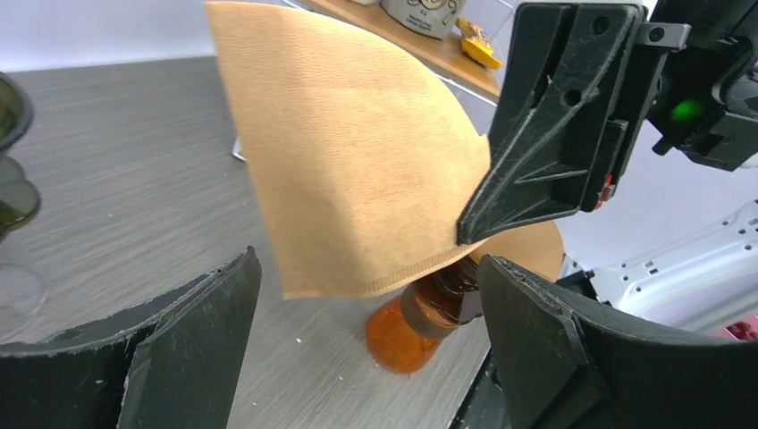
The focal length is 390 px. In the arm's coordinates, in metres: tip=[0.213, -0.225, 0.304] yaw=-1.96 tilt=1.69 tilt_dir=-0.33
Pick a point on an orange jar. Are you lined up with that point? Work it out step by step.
Orange jar: at (438, 304)
Spot straight below the gripper: (348, 296)
Error right in the image ≈ 0.139 m
Error up in the image ≈ 0.122 m (as if seen from straight overhead; perspective puts the point's pixel below the landing spot)
Image right, in the arm's axes = (cos(yaw), sin(yaw)) = (cos(-1.96), sin(-1.96)) = (-0.379, -0.925)
Image up, in the arm's axes = (-sin(yaw), cos(yaw)) = (0.925, -0.379)
Move = error right · image right + error up · image up = 0.139 · (-0.379, -0.925) + 0.122 · (0.925, -0.379) = (0.060, -0.175) m
New position = tip + move = (0.213, -0.225) + (0.060, -0.175) = (0.273, -0.400) m
Distance to move = √(0.060² + (-0.175)²) = 0.185 m
Lined up (within 0.02 m)? 0.185 ≥ 0.02, so no
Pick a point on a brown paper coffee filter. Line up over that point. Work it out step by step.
Brown paper coffee filter: at (366, 152)
Spot straight below the gripper: (348, 296)
Error right in the image ≈ -0.015 m (as if seen from straight overhead; perspective puts the point's pixel right of the landing spot)
Error up in the image ≈ 0.024 m
Image right, in the arm's axes = (cos(yaw), sin(yaw)) = (cos(-1.96), sin(-1.96)) = (-0.379, -0.925)
Image up, in the arm's axes = (-sin(yaw), cos(yaw)) = (0.925, -0.379)
Move = error right · image right + error up · image up = -0.015 · (-0.379, -0.925) + 0.024 · (0.925, -0.379) = (0.028, 0.005) m
New position = tip + move = (0.213, -0.225) + (0.028, 0.005) = (0.241, -0.220) m
Distance to move = √(0.028² + 0.005²) = 0.028 m
Lined up before the move (within 0.02 m)? 0.028 ≥ 0.02, so no
